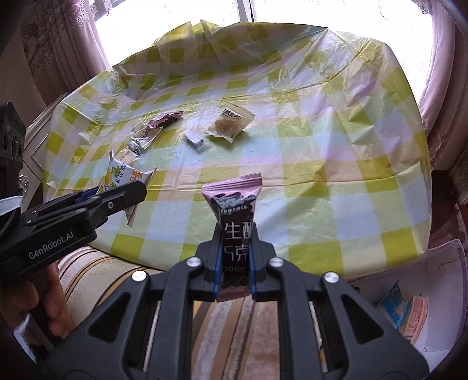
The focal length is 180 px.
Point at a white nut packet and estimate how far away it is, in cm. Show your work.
Position in the image: (234, 117)
Opposite edges: (222, 137), (240, 106)
Span in pixels = √((240 - 222)² + (137 - 106)²) = 36 px
True span ≈ 5.7 cm
Distance = focal length · true span / span in pixels = 180 · 5.7 / 36 = 28.5 cm
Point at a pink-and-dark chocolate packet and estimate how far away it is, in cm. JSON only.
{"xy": [231, 199], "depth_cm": 10.4}
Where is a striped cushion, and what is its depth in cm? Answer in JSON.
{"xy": [234, 335], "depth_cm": 9.4}
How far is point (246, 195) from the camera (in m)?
0.10
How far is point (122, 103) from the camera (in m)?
0.49
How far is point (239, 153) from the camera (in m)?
0.26
